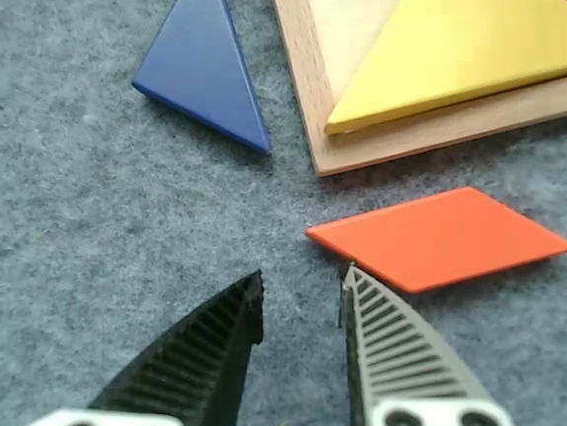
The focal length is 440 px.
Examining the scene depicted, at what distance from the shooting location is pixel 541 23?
0.127 meters

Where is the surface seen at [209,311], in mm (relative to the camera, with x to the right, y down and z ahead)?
(-18, 23, 105)

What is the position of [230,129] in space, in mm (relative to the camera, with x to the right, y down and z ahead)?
(-15, -24, 129)

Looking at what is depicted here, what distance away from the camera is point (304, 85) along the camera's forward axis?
0.130m

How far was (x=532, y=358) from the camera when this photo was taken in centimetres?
12.8

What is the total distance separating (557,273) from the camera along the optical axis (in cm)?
13.0

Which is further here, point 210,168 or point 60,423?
point 210,168

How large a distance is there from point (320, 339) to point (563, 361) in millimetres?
70

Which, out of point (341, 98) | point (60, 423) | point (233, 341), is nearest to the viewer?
point (60, 423)

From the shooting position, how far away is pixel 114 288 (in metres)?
0.135

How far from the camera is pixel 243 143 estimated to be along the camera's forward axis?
5.10 inches

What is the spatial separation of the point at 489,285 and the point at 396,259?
0.104 ft

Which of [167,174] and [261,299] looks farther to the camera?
[167,174]

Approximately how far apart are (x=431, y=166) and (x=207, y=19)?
0.262 feet

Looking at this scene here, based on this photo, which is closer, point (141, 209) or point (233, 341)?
point (233, 341)

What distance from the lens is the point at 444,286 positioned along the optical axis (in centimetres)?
13.1

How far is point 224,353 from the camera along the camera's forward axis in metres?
0.094

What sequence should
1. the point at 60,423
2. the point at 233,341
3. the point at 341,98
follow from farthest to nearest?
the point at 341,98, the point at 233,341, the point at 60,423

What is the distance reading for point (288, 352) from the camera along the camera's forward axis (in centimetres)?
13.1

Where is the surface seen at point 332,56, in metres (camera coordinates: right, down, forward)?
(0.015, -0.047, 0.136)

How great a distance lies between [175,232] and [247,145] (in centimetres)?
3.5

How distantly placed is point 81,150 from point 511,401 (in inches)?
5.86

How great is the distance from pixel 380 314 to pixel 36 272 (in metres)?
0.104
